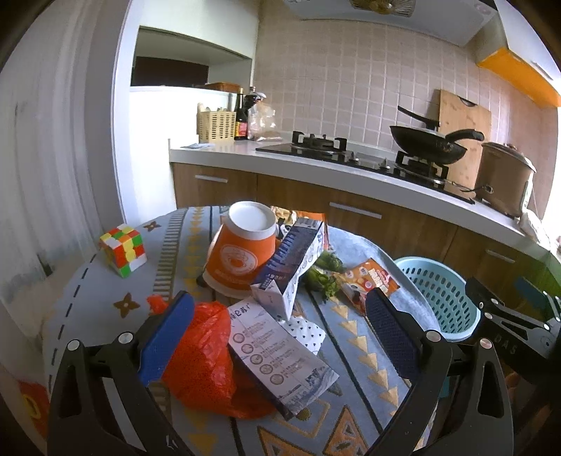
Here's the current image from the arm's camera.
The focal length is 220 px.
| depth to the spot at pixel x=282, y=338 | 7.4 inches |
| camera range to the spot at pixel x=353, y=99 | 34.1 inches |
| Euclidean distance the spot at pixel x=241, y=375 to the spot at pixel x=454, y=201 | 23.4 inches |
